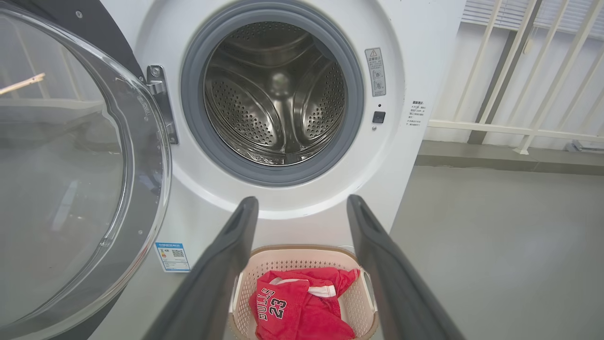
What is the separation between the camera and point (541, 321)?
2.037ft

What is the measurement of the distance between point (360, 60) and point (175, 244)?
0.605 m

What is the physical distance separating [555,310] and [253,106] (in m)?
1.158

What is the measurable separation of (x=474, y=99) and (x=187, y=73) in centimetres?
186.4

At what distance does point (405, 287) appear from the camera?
0.062 meters

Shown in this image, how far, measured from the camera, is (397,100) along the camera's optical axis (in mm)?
449

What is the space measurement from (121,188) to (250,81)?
562 millimetres

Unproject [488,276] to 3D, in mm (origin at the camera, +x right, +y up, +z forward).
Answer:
(626, -311, 754)

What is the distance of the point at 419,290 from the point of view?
2.40 inches

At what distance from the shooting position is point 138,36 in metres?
0.359

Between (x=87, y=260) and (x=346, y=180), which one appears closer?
(x=87, y=260)

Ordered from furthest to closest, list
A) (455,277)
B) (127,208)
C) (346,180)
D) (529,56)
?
(529,56)
(455,277)
(346,180)
(127,208)

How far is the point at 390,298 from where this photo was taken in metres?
0.063

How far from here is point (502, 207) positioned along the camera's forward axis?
112.9 centimetres

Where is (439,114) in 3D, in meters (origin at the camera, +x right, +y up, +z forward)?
(0.929, 0.476, 1.544)

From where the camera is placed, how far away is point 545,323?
617mm

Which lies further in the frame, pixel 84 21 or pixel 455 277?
pixel 455 277

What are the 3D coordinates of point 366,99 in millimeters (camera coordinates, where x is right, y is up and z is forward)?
(127, 166, 453)

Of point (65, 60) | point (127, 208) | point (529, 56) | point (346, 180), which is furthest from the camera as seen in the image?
point (529, 56)

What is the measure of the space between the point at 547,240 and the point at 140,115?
1441mm

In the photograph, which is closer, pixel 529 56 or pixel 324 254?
pixel 324 254

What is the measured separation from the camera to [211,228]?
0.567 meters

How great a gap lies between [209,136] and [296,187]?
0.718ft
